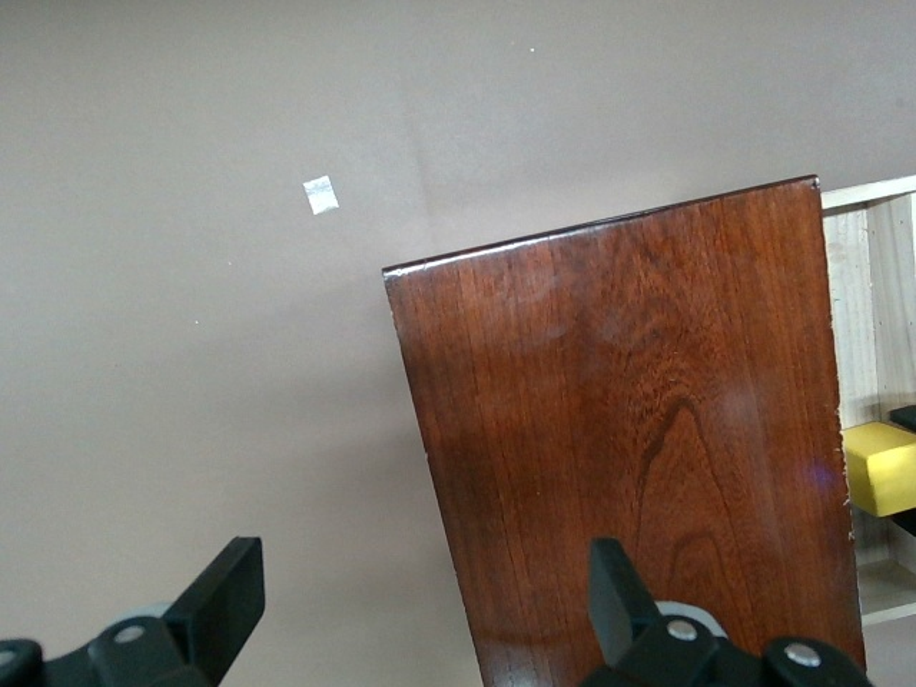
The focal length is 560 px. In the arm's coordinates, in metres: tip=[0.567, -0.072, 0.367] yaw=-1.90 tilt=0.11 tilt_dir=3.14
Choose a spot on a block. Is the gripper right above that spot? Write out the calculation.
Block: pixel (882, 470)
Going straight down, the gripper lands at: (434, 400)
Offset right in the picture ≈ 0.318 m
Offset up in the picture ≈ -0.074 m
Picture right, in the arm's axes = (cos(yaw), sin(yaw)) = (cos(-1.90), sin(-1.90)) = (-0.323, -0.946)
Picture up, in the arm's axes = (-sin(yaw), cos(yaw)) = (0.946, -0.323)
Move = offset right · picture right + offset up · picture up = 0.318 · (-0.323, -0.946) + (-0.074) · (0.946, -0.323) = (-0.173, -0.277) m
Goal = tip + move = (0.567, -0.072) + (-0.173, -0.277) = (0.394, -0.349) m
Distance to move = √((-0.173)² + (-0.277)²) = 0.327 m
Lined up (within 0.02 m)? 0.327 ≥ 0.02, so no
